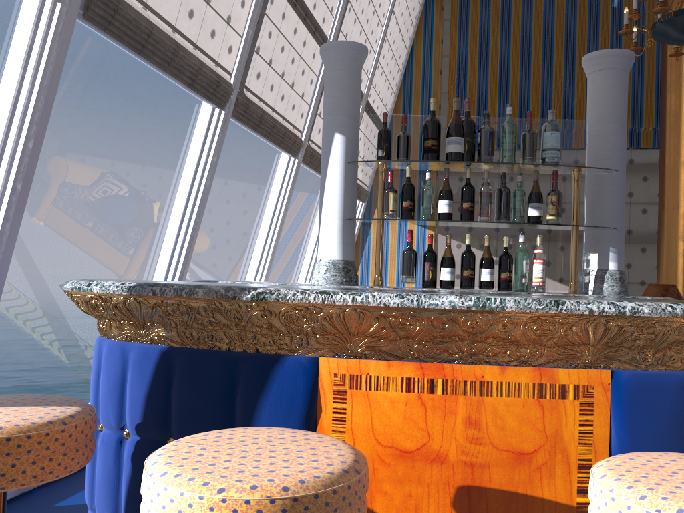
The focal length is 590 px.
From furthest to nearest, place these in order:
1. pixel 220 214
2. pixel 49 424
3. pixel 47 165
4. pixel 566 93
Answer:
pixel 220 214 → pixel 47 165 → pixel 566 93 → pixel 49 424

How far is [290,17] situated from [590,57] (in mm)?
2414

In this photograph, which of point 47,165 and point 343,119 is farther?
point 47,165

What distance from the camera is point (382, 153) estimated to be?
2.71 m

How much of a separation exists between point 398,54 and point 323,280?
5.75 m

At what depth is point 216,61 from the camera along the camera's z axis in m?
3.59

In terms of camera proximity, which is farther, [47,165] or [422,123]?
[47,165]

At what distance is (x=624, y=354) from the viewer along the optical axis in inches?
55.2

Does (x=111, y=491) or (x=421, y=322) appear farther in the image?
(x=111, y=491)

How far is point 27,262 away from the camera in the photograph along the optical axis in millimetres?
21549

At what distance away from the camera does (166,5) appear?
300 cm

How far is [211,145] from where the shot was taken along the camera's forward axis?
12.6 ft

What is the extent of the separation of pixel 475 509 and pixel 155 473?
0.80 meters

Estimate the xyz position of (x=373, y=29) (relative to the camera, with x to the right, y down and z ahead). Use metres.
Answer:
(0.20, -2.51, 6.37)

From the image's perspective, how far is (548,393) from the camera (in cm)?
141

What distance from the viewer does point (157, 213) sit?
24.8 meters

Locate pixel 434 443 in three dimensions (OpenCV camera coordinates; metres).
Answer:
(0.19, 0.43, 1.41)

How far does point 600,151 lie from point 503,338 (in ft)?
5.64

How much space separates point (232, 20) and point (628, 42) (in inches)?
228

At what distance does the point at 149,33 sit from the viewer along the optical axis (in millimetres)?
2867

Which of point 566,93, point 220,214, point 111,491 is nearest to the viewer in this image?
point 111,491

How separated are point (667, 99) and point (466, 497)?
18.9 feet

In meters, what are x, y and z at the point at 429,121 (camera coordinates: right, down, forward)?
(0.34, -0.63, 2.65)
